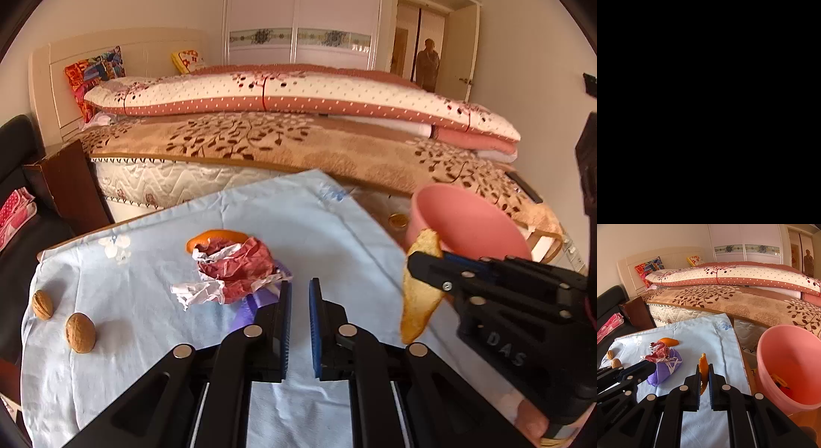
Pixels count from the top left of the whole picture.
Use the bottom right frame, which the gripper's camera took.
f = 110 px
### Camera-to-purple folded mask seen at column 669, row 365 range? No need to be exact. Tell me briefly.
Looks like 21 cm.

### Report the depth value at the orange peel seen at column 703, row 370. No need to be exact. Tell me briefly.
Maybe 10 cm.

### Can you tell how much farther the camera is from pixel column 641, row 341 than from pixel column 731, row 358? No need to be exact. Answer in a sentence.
Pixel column 641, row 341 is farther by 10 cm.

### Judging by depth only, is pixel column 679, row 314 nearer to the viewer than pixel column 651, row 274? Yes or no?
yes

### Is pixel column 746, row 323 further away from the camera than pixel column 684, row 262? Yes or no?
no

